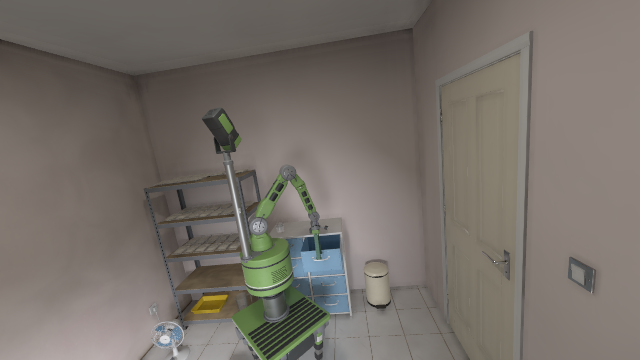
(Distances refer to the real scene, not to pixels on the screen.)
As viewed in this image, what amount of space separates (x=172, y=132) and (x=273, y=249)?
180.2 centimetres

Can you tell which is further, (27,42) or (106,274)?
(106,274)

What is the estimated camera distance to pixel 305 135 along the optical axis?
2.43 meters

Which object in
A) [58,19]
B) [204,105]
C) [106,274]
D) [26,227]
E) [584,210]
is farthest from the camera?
[204,105]

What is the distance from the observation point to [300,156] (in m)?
2.48

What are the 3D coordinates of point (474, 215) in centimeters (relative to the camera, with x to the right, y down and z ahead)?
(95.3, 21.9, 147.9)

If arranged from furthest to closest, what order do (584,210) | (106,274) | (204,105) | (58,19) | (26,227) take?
(204,105) → (106,274) → (26,227) → (58,19) → (584,210)

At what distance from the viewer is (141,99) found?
97.79 inches

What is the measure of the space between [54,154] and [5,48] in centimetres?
67.5

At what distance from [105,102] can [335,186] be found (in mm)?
2216

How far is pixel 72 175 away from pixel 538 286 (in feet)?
9.57

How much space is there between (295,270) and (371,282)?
0.76m

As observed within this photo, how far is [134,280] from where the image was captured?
2188 mm

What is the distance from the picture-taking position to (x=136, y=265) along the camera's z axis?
7.300ft

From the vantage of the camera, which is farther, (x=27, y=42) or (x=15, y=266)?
(x=27, y=42)

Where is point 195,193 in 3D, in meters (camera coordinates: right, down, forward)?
(-1.374, 0.149, 2.646)

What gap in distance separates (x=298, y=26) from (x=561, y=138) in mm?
1759

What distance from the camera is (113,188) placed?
208.9 cm

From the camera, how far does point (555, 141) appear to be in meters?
0.86

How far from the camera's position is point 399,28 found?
214.2cm

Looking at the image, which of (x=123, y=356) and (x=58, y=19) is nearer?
(x=58, y=19)

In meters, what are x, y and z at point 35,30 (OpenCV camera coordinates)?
(-1.703, -0.895, 1.435)

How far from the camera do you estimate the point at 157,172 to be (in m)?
2.60
